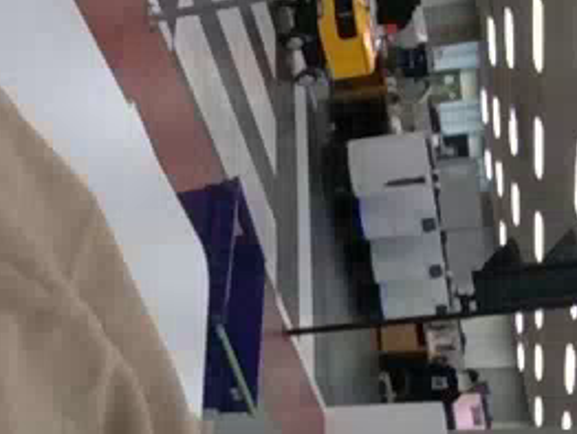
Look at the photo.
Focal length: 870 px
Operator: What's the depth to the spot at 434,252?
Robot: The camera is 9.70 meters from the spot at 434,252.
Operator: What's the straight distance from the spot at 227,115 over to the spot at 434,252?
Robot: About 5.09 meters, straight-line.
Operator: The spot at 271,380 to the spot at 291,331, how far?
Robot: I get 0.58 meters.
